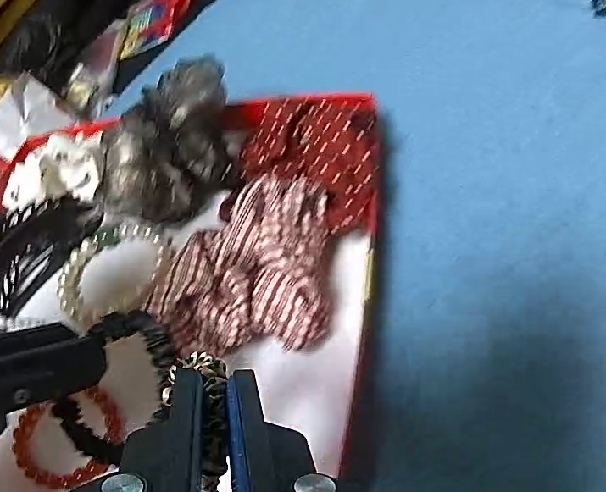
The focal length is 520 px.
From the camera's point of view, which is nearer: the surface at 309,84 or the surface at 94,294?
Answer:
surface at 94,294
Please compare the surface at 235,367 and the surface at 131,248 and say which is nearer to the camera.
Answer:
surface at 235,367
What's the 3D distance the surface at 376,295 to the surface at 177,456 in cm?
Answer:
17
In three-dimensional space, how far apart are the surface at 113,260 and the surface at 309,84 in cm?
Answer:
19
